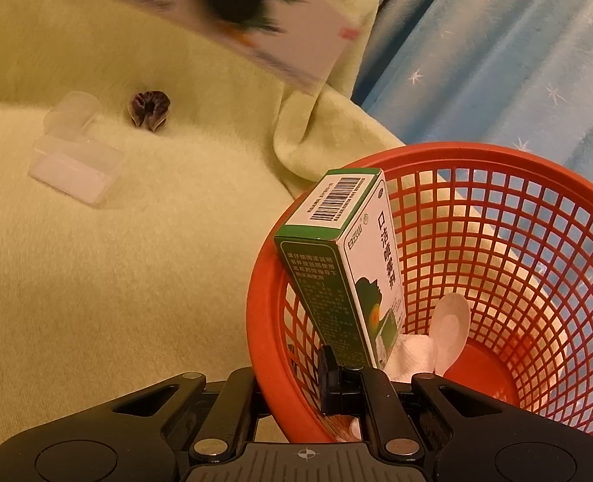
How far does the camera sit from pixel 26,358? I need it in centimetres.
14.6 cm
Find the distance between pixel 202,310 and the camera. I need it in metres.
0.255 m
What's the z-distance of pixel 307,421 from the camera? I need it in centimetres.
7.8 cm
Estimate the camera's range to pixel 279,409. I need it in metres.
0.081 m
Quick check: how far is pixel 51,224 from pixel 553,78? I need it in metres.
0.627 m
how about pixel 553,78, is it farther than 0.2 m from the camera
yes
